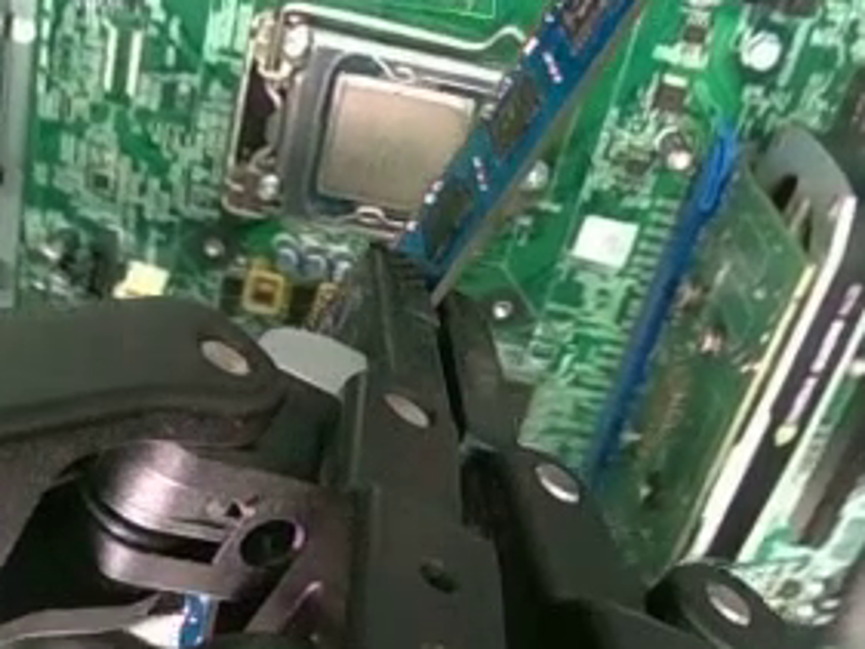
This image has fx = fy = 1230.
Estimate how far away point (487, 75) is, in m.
0.277
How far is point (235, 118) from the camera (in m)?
0.289
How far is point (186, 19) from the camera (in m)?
0.281
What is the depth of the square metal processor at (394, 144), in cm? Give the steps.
Real span ≈ 2.9 cm
Opposite edges: (384, 206), (405, 85)
Apparent span = sqrt((405 - 384)^2 + (206 - 85)^2) = 123 px
Depth = focal length * real span / apparent span = 1230 * 2.9 / 123 = 29.0 cm
